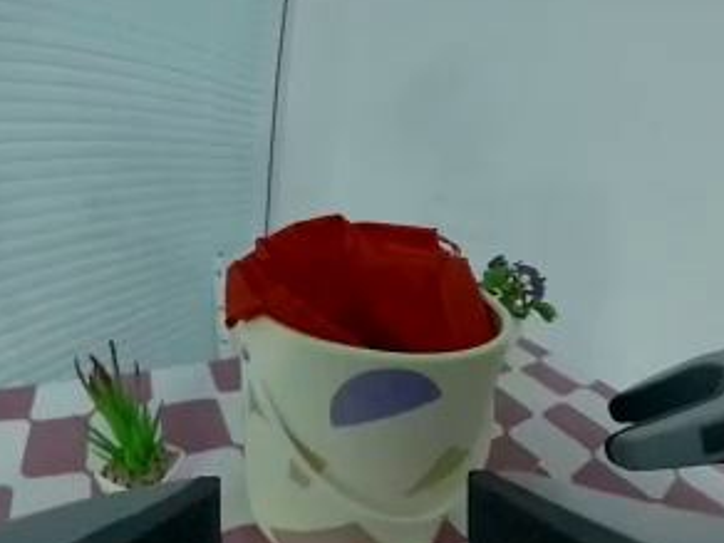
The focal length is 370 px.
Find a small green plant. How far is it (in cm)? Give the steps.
Location: (516, 283)
Endpoints: (489, 262), (553, 316)
Apparent size = sqrt((553 - 489)^2 + (316 - 262)^2) = 84 px
Actual size: about 13.2 cm
Depth = focal length * actual size / apparent size = 370 * 13.2 / 84 = 58.1 cm
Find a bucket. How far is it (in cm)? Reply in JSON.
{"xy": [363, 442], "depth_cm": 18.5}
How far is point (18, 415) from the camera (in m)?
0.311
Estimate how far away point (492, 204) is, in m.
0.856
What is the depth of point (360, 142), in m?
0.962
